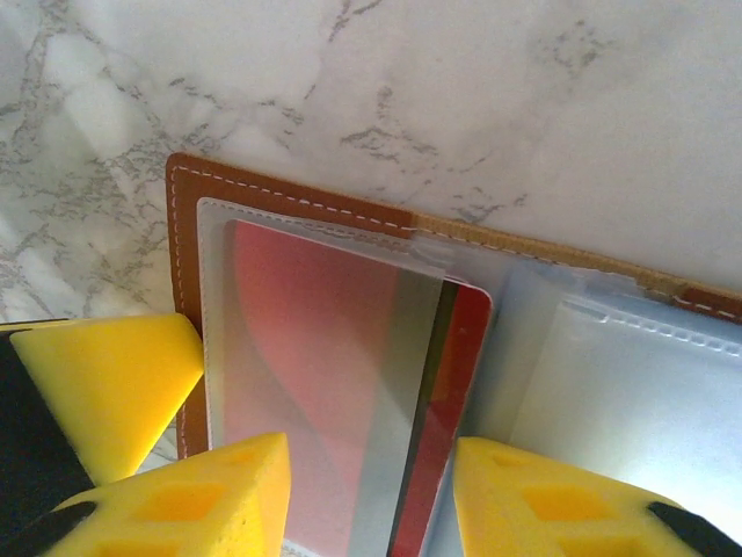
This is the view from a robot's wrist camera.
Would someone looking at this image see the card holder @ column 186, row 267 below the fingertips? no
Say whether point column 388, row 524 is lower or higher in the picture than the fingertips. lower
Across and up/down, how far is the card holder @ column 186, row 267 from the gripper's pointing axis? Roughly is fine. 4 cm left and 3 cm up
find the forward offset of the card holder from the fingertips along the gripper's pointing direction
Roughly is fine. 3 cm
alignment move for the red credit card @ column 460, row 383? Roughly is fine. 2 cm right and 2 cm up
